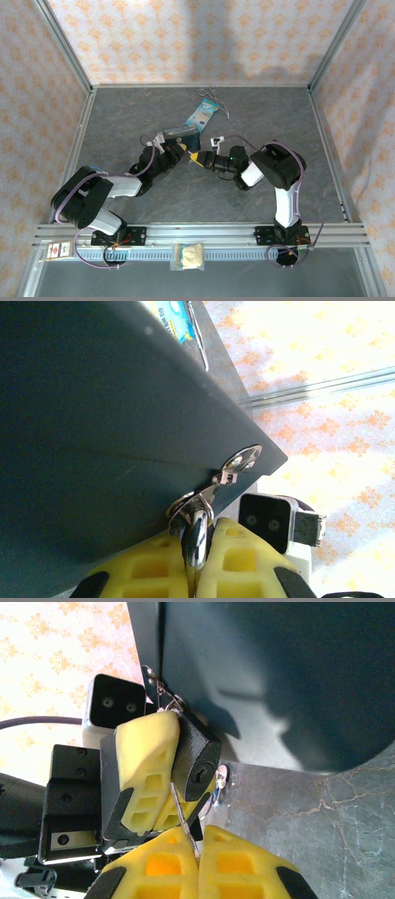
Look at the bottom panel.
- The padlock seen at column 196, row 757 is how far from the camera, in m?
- about 0.096 meters
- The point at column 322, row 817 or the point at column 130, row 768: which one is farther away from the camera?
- the point at column 322, row 817
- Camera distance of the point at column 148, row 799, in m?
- about 0.119 meters
